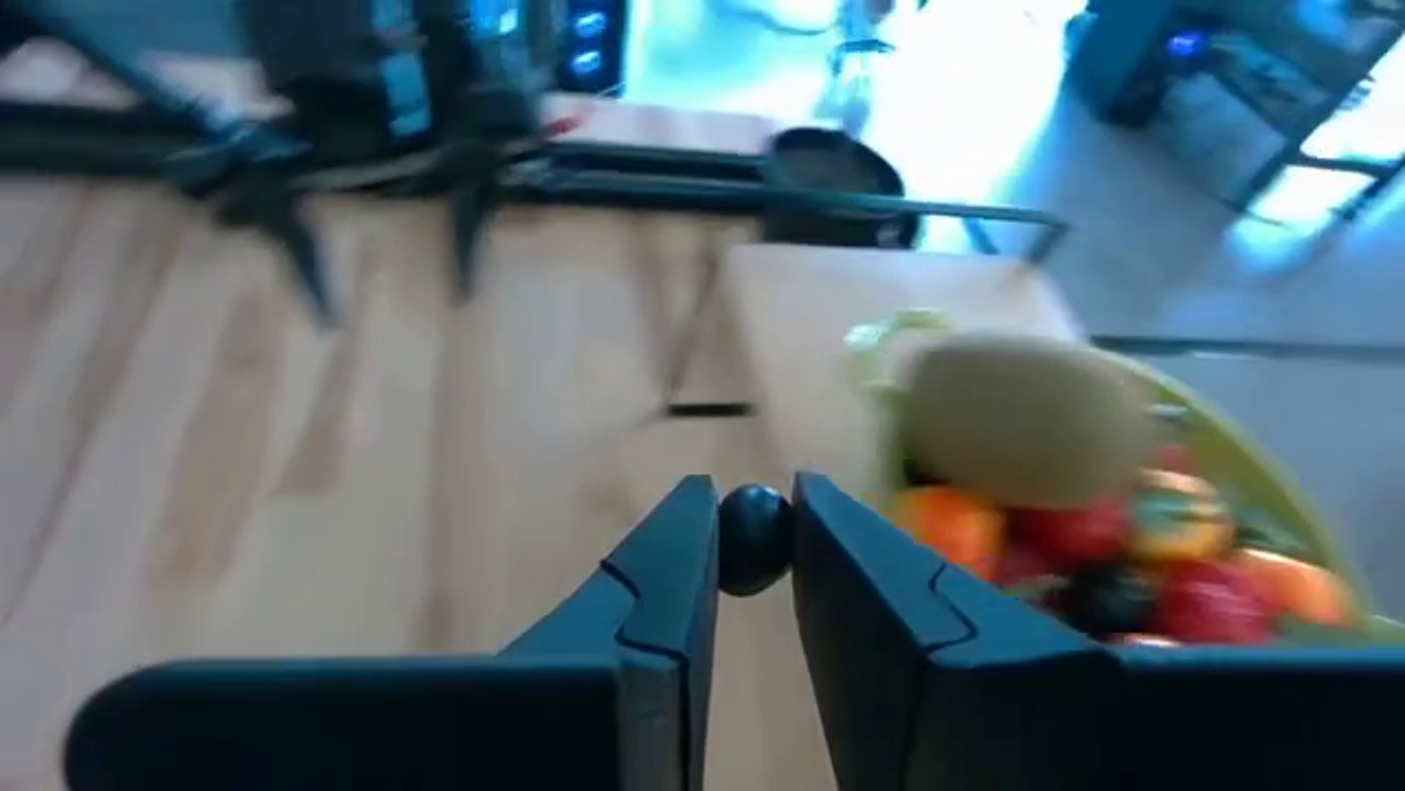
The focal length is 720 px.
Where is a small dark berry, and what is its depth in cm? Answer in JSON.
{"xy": [749, 539], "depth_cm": 10.1}
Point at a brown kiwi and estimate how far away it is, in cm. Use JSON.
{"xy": [1015, 414], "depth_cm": 19.5}
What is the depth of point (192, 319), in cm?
47.1
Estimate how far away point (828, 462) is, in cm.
30.3
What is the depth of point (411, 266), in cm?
54.1
